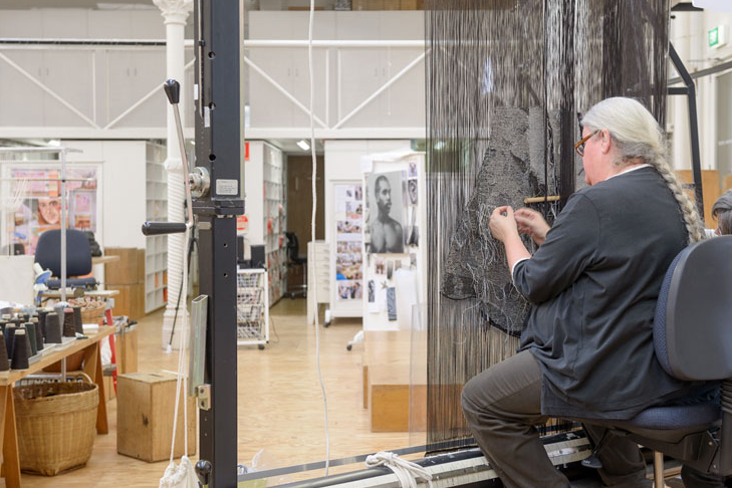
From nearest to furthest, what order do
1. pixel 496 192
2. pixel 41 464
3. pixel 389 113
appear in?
1. pixel 496 192
2. pixel 41 464
3. pixel 389 113

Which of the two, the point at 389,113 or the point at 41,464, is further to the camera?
the point at 389,113

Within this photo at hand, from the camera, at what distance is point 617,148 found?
1996mm

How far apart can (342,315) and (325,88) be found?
8.75ft

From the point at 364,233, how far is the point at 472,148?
5217 mm

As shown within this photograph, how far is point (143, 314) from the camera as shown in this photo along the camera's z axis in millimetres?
10031

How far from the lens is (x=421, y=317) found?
4801 mm

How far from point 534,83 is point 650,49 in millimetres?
469

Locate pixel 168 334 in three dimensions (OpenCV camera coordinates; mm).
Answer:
(-1838, 842, 7563)

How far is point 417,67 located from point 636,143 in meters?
7.88

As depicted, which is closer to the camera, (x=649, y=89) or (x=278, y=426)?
(x=649, y=89)

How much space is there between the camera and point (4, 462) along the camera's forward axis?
3708 millimetres

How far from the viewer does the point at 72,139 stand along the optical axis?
9764 mm

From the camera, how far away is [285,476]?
201cm

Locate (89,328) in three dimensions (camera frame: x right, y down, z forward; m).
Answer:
(-1.61, 0.49, 4.76)

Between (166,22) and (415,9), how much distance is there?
5900 millimetres

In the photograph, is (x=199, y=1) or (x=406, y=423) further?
(x=406, y=423)

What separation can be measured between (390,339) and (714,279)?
14.0 feet

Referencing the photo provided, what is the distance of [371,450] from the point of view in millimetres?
4379

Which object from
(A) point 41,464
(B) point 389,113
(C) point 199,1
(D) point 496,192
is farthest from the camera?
(B) point 389,113

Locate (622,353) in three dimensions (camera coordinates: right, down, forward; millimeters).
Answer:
(586, 251, 1844)

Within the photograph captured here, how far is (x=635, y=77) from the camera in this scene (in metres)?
2.46

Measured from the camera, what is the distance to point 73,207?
32.3 ft
